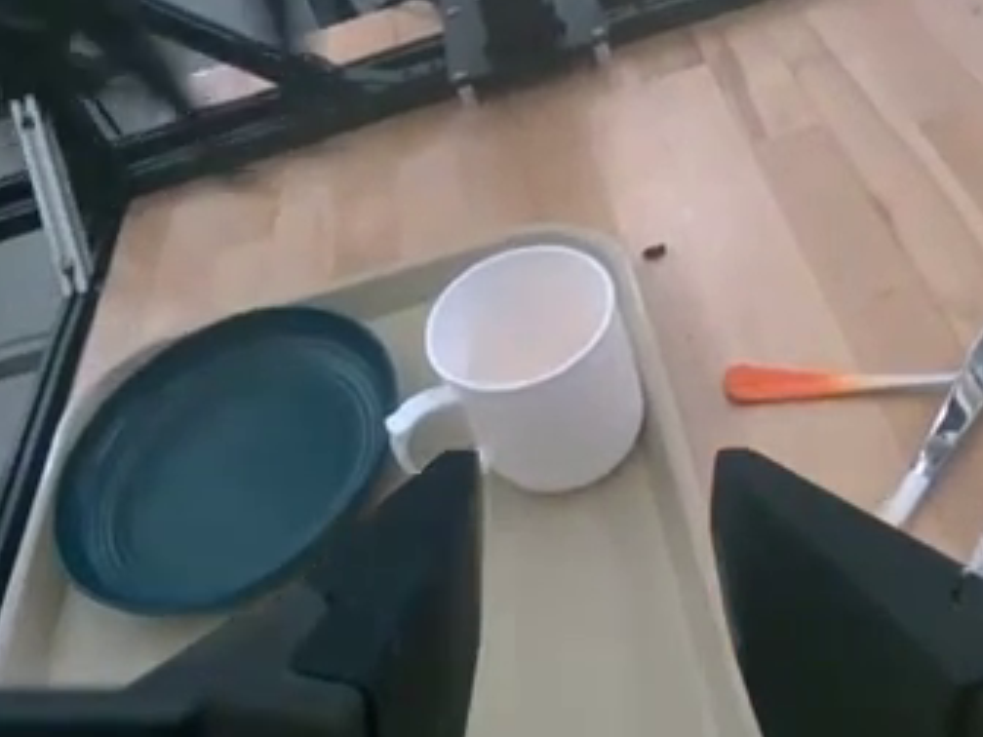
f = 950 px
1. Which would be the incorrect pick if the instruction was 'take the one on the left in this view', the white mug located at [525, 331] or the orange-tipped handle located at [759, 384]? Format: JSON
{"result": "the orange-tipped handle"}
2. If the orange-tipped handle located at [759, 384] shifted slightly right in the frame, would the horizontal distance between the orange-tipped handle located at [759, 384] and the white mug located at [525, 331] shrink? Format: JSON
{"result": "no"}
